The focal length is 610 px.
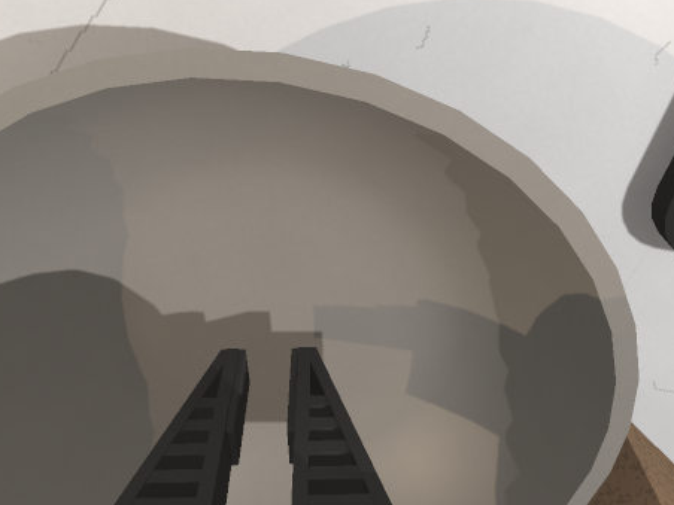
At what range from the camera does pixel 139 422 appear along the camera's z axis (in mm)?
121

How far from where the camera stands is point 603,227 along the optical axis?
104mm

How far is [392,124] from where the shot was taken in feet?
0.234

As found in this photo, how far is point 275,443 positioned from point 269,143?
68 mm

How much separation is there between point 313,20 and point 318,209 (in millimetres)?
29

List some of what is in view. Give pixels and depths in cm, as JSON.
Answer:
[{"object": "bowl", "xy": [266, 256], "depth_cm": 10.4}]

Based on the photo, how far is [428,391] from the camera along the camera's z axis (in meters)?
0.116

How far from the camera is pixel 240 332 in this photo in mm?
112

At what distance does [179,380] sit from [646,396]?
0.094 m

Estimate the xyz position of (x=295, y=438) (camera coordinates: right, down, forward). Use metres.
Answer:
(-0.006, 0.025, 0.081)

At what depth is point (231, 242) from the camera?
10.2 centimetres

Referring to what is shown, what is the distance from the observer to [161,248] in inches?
4.05

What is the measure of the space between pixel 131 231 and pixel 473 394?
67 millimetres

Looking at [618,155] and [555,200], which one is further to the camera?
[618,155]

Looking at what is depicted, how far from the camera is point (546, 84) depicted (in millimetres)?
91

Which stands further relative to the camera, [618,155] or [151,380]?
[151,380]

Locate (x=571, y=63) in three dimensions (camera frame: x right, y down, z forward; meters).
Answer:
(0.034, -0.028, 0.090)

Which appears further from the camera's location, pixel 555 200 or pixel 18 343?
pixel 18 343
